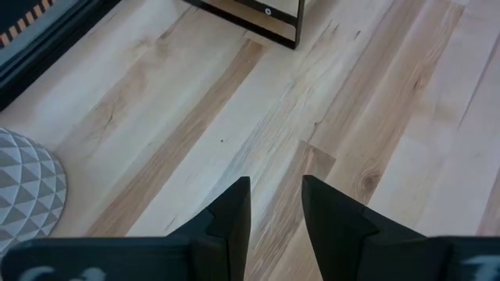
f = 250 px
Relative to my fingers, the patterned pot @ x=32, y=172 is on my left.
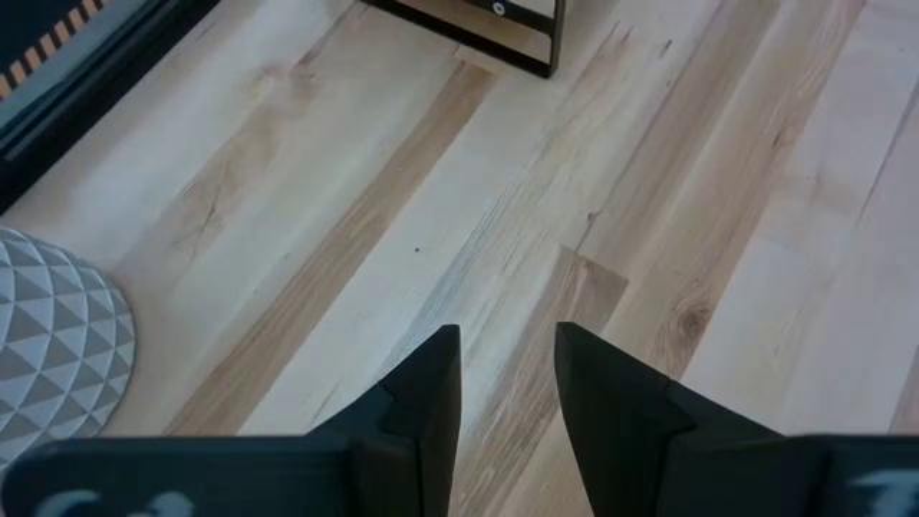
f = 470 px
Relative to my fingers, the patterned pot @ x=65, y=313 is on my left.
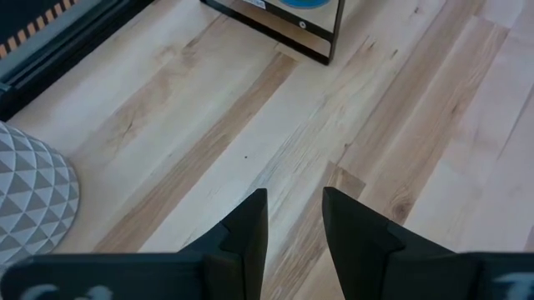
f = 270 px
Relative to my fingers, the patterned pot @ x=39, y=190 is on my left.
